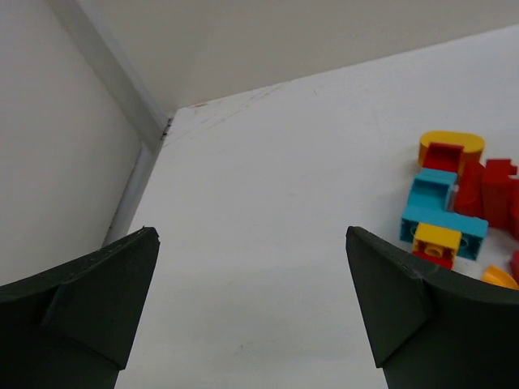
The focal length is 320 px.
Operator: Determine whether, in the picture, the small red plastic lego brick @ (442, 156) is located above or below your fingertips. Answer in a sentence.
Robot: In the picture, the small red plastic lego brick @ (442, 156) is above the fingertips.
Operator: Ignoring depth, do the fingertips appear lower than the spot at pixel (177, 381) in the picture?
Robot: No.
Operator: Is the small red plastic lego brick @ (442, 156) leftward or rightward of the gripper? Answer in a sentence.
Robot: Relative to my fingers, the small red plastic lego brick @ (442, 156) is on my right.
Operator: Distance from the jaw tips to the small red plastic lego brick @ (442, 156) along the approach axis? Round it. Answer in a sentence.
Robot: In the pointing direction, the distance still to close between the jaws and the small red plastic lego brick @ (442, 156) is 0.15 metres.
